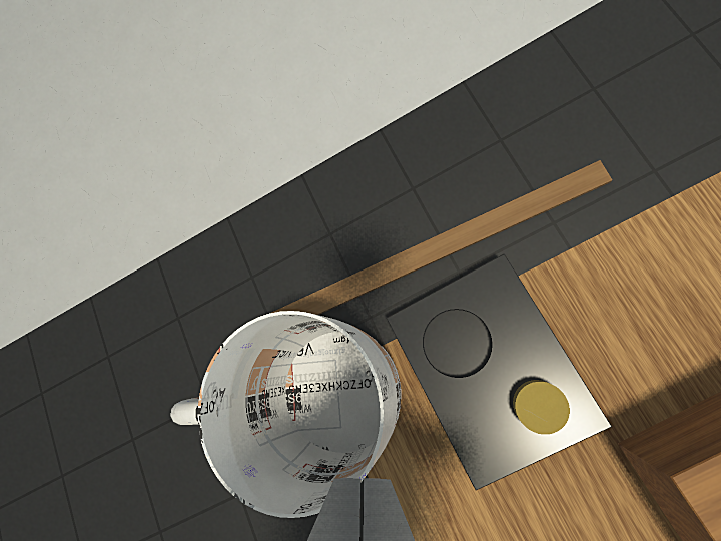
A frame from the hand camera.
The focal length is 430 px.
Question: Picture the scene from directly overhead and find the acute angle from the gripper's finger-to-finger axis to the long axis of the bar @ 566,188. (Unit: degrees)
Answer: 23°

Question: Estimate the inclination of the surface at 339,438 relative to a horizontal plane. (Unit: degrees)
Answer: 0°

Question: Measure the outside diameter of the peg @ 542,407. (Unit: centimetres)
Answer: 2.3 cm

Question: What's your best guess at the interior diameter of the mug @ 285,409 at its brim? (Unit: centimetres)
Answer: 7.5 cm

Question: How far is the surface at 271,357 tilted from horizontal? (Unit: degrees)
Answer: 85°

